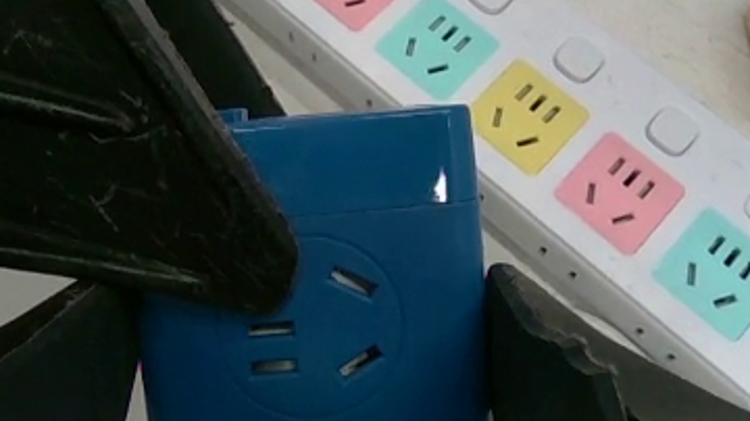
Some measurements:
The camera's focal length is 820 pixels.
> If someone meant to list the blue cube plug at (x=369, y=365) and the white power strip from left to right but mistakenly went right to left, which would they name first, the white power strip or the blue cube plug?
the white power strip
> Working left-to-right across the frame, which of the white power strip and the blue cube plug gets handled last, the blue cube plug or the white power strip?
the white power strip
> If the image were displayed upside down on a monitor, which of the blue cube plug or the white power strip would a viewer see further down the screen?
the white power strip
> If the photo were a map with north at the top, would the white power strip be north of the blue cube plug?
yes
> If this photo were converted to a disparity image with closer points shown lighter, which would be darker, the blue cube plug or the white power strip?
the white power strip
